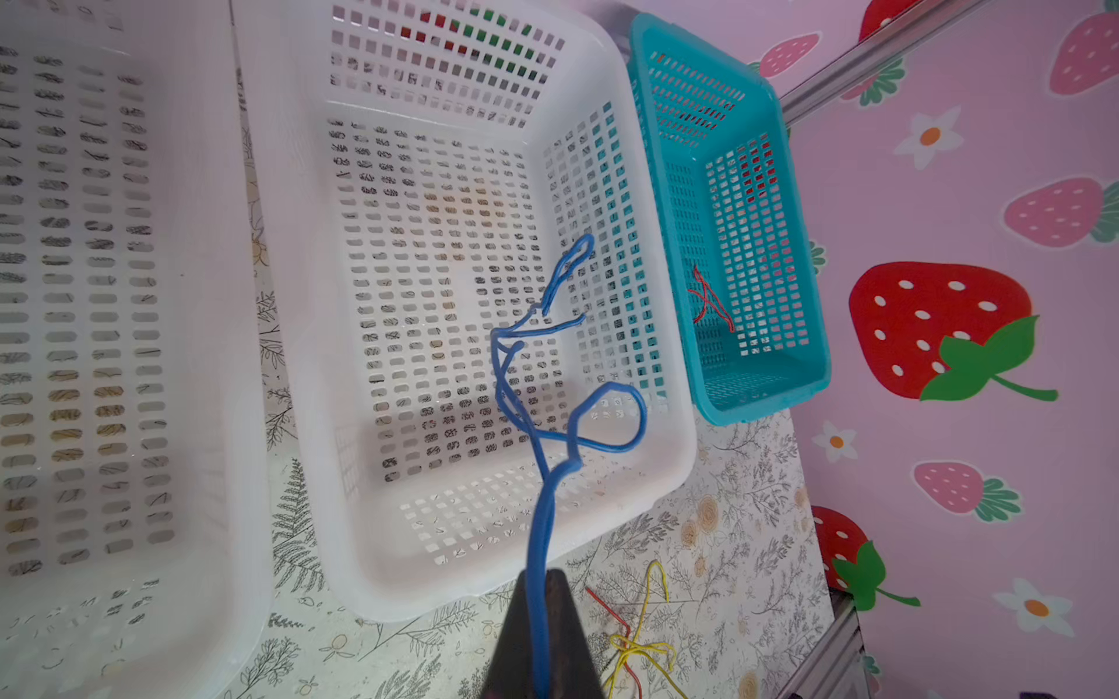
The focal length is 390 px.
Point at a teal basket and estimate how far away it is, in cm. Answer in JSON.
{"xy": [708, 108], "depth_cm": 46.7}
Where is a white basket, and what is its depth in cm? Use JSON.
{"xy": [449, 151], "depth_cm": 33.5}
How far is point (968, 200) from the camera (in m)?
0.464
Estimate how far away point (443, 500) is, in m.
0.272
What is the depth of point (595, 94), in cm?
32.8
